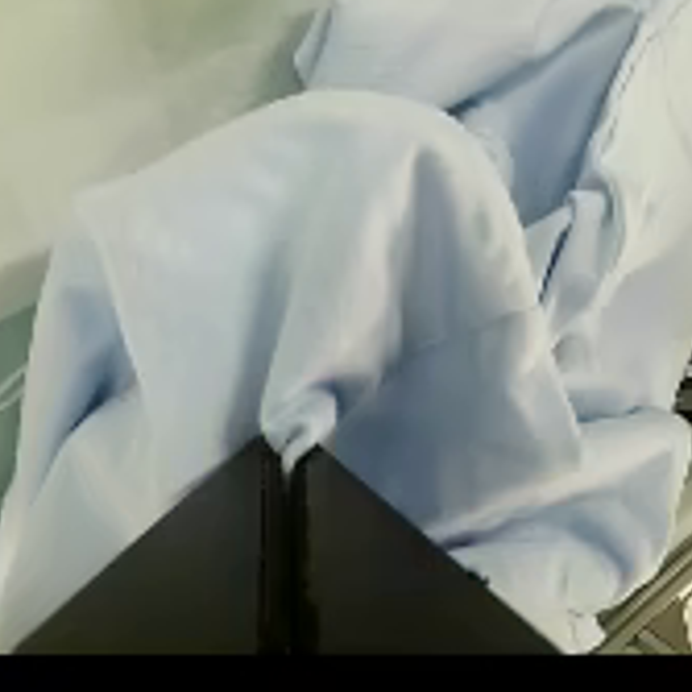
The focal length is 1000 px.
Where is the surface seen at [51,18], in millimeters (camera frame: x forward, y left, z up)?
(208, 63, 70)

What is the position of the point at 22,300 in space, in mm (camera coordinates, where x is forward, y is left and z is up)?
(231, 76, 11)

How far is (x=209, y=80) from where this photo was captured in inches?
9.41

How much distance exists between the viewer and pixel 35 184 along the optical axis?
0.725 feet

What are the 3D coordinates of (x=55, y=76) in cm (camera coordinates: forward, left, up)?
(21.4, 6.3, 5.9)

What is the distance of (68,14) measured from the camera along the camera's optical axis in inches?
8.26

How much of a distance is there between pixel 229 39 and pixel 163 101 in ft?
0.07

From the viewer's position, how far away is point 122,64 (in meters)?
0.22

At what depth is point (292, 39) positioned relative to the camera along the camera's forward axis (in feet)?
0.82

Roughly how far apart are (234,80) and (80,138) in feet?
0.14

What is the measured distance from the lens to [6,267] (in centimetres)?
22.4

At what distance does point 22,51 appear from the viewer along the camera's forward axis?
0.21m

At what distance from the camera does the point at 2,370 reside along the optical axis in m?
0.23

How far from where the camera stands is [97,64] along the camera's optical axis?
0.22 m
